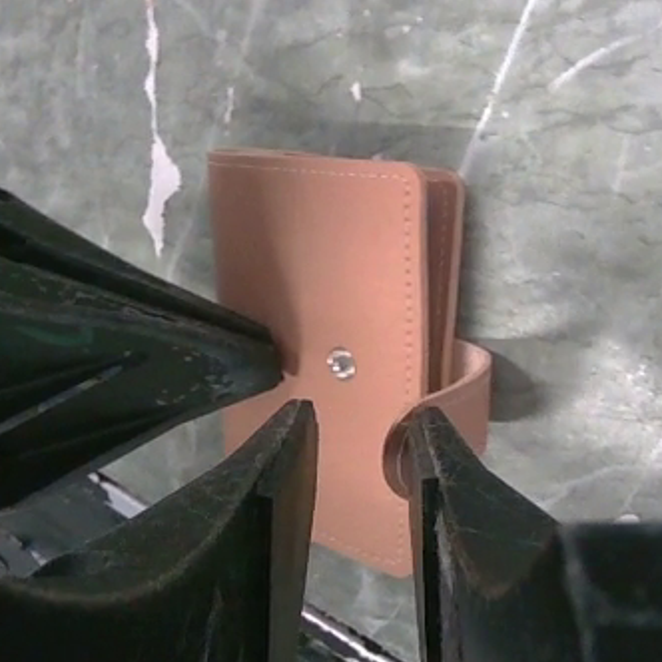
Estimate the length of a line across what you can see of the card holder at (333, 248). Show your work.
Actual size ≈ 10.5 cm
Edges: (341, 158), (367, 562)
Size in the image = √((367 − 341)² + (562 − 158)²) = 405 px
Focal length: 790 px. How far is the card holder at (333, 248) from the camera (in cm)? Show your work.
Depth = focal length × actual size / size in the image = 790 × 10.5 / 405 = 20.5 cm
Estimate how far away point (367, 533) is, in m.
0.205
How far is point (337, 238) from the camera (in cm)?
18.9
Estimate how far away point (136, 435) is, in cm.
19.8
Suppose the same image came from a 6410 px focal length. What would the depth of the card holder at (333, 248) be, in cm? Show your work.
Depth = focal length × actual size / size in the image = 6410 × 10.5 / 405 = 166.2 cm
